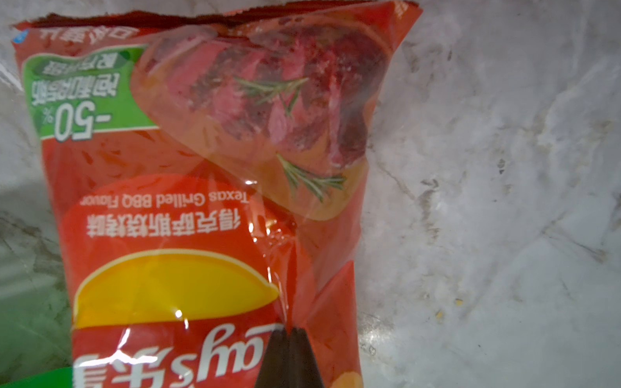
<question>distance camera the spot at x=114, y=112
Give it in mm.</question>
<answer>83mm</answer>
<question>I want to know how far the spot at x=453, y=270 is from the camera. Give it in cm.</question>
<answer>16.8cm</answer>
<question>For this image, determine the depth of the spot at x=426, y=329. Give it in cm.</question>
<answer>17.4cm</answer>
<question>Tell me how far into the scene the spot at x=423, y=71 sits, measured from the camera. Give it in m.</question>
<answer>0.150m</answer>
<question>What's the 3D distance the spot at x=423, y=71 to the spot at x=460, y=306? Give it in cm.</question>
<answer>13.3cm</answer>
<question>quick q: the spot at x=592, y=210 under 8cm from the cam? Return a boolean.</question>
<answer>False</answer>
